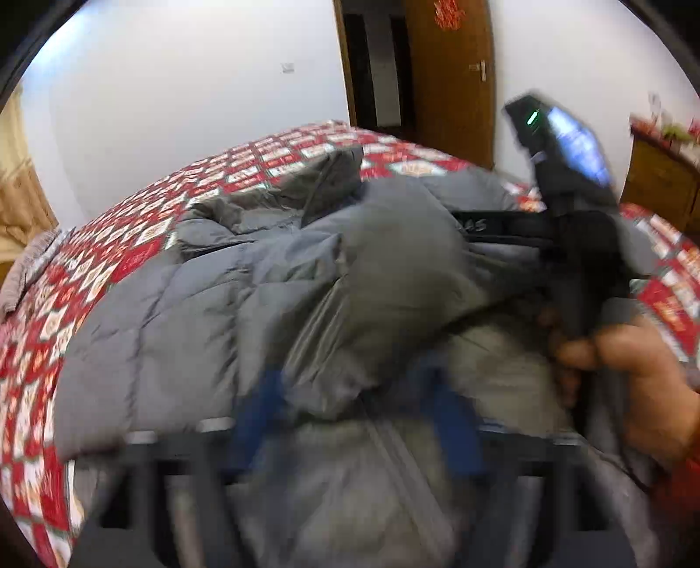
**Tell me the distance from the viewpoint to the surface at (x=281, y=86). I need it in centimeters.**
~148 cm

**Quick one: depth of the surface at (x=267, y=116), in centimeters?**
~160 cm

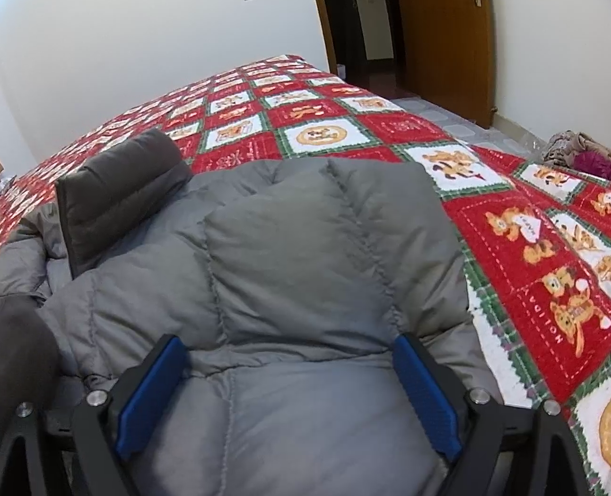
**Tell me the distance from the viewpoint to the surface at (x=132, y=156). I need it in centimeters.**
~15 cm

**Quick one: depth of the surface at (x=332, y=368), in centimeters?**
~10 cm

